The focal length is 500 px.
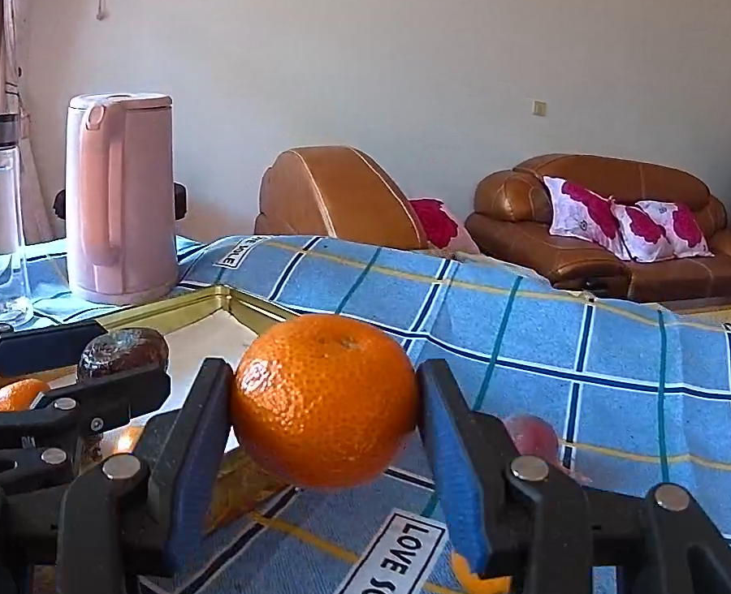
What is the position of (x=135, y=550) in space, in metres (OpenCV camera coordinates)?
(-0.033, 0.040, 0.063)

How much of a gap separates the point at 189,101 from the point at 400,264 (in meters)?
2.204

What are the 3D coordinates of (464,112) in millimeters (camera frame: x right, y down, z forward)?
(575, -1022, 2632)

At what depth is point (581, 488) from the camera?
0.245 feet

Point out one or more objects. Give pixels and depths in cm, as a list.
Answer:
- large bright orange (326,400): 10.3 cm

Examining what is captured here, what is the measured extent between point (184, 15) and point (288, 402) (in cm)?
261.6

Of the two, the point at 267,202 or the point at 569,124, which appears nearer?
the point at 267,202

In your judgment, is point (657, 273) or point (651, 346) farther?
point (657, 273)

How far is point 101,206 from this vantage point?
0.416 meters

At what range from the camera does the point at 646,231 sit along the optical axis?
2341 millimetres

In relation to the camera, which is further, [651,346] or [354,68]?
[354,68]

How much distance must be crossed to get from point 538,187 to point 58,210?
93.73 inches

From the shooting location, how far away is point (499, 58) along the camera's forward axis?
2562 millimetres

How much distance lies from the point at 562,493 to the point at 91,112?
1.533ft

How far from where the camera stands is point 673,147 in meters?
3.018

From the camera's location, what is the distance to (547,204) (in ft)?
8.036

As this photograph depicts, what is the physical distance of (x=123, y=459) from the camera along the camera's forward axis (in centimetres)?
7.7

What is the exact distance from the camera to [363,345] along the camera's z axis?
0.113 meters
